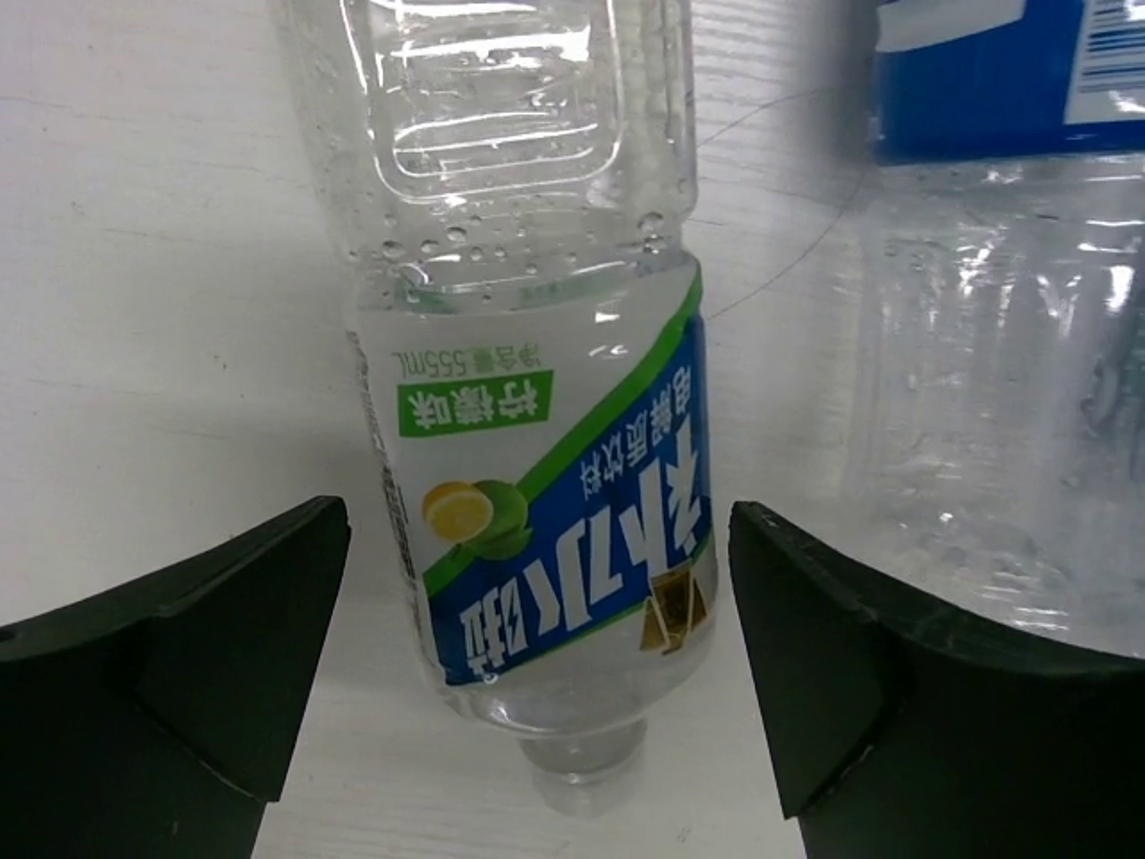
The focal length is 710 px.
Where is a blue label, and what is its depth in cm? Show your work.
Position in the image: (621, 518)
Edge pixels: (461, 685), (705, 423)
Span in pixels = √((705 - 461)² + (685 - 423)²) = 358 px
Actual span ≈ 6.6 cm
Distance from the camera = focal length × actual span / span in pixels = 710 × 6.6 / 358 = 13.1 cm
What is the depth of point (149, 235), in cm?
16.3
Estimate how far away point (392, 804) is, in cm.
22.6
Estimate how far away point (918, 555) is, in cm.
19.9
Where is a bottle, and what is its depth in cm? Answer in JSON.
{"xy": [503, 147], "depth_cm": 15.9}
